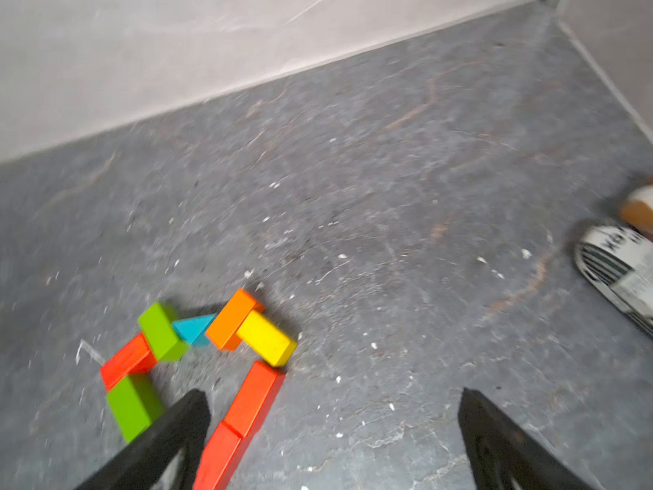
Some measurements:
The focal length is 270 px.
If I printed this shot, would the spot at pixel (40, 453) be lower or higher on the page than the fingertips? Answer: In the shot, the spot at pixel (40, 453) appears lower than the fingertips.
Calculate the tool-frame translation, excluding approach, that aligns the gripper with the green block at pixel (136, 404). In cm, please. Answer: The sideways and vertical offset from the gripper's axis to the green block at pixel (136, 404) is 22.1 centimeters to the left and 18.7 centimeters down.
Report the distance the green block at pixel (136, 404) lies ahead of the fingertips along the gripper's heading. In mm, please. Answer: 129 millimeters.
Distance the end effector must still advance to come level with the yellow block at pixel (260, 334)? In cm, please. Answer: About 16.5 centimeters along the axis.
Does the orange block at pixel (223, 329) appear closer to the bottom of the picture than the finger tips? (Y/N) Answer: N.
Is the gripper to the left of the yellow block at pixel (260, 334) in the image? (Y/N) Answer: N
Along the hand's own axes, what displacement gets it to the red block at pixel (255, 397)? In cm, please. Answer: In the end effector's own frame, reaching the red block at pixel (255, 397) takes a move of 8.6 centimeters to the left, 16.3 centimeters down and 12.1 centimeters forward.
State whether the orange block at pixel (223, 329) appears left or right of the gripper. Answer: For the orange block at pixel (223, 329), it's left.
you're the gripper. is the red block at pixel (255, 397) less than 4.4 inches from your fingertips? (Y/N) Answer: N
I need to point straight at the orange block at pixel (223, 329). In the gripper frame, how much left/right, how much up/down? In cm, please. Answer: You'd move 13.3 centimeters to the left and 12.8 centimeters down.
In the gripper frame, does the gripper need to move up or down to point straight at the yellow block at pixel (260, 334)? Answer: You'd move down.
